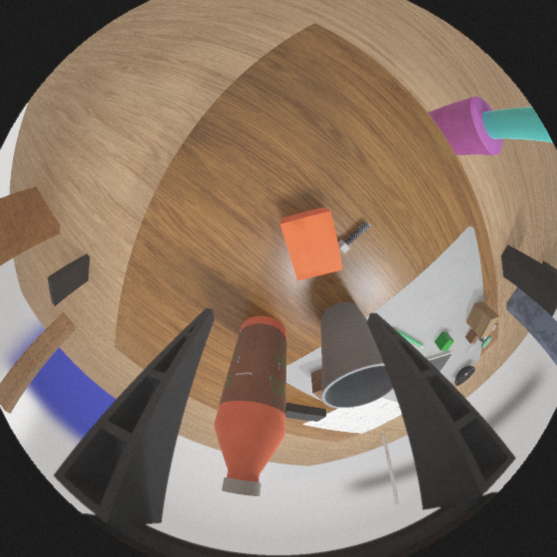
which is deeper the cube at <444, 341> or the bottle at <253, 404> the cube
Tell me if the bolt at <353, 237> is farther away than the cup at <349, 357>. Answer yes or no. yes
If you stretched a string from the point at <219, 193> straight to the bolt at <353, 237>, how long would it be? 14.4cm
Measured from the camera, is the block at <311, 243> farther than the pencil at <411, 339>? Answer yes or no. no
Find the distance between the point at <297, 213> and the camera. 18.1cm
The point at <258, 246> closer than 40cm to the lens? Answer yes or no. yes
